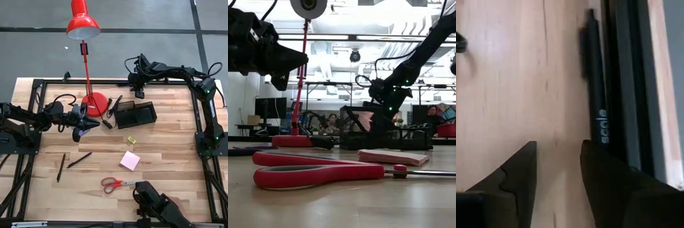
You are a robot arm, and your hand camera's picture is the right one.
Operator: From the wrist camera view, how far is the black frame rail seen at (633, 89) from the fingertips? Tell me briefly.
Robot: Looks like 46 millimeters.
